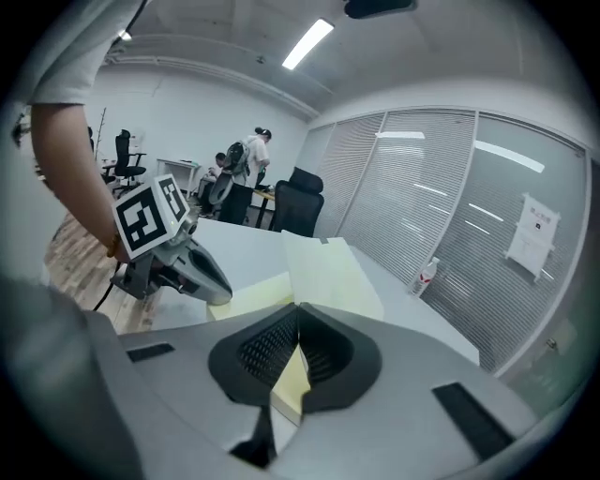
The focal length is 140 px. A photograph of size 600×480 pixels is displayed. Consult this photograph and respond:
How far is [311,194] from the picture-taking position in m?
1.25

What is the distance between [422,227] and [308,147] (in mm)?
2865

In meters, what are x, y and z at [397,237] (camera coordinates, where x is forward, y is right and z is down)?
(1.196, 0.905, -0.002)

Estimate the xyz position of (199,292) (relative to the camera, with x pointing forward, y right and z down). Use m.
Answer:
(0.164, -0.142, 0.076)

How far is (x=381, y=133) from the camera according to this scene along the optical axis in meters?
1.40

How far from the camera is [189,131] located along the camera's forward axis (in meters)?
2.08

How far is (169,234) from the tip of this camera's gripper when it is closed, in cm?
15.9

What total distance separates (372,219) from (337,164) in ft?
3.76

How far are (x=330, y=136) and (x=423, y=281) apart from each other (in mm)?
2724

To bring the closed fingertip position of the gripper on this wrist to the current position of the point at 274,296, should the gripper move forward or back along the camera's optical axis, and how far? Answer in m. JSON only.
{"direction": "forward", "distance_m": 0.152}

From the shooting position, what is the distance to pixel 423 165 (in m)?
1.00

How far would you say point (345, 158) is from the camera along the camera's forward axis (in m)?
1.91

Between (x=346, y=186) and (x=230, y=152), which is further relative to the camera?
(x=346, y=186)

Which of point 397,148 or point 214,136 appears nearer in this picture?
point 397,148

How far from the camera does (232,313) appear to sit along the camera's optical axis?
0.19m

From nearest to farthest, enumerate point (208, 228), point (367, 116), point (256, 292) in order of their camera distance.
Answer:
1. point (256, 292)
2. point (208, 228)
3. point (367, 116)

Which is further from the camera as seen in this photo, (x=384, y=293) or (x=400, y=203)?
(x=400, y=203)

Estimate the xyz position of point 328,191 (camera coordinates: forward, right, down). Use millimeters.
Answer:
(2137, 424, -723)

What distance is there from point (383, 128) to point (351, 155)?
0.57 m

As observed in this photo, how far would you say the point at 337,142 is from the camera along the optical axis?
6.888ft

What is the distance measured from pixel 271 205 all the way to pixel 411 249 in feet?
10.57

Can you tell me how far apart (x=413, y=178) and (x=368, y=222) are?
2.130 feet

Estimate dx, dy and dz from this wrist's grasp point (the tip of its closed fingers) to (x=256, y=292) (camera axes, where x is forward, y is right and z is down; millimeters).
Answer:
(143, -78, 51)

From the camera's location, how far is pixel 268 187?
6.461 ft

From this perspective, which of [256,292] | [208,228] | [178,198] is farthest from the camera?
[208,228]

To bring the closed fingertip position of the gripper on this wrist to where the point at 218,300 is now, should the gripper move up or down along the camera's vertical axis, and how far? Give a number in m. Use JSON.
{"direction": "down", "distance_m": 0.043}

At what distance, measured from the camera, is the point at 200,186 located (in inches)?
99.24
